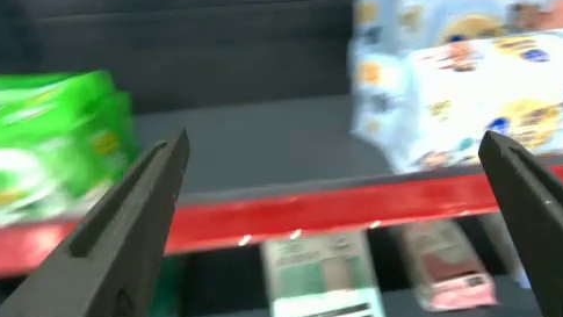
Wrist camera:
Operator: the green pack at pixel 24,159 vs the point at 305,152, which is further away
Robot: the point at 305,152
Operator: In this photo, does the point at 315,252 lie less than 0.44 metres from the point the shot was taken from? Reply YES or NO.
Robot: NO
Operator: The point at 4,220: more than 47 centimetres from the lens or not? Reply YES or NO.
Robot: NO
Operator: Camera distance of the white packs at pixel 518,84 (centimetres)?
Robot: 27 centimetres
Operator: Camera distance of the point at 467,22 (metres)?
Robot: 0.38 metres
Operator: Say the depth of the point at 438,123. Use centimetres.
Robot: 30 centimetres
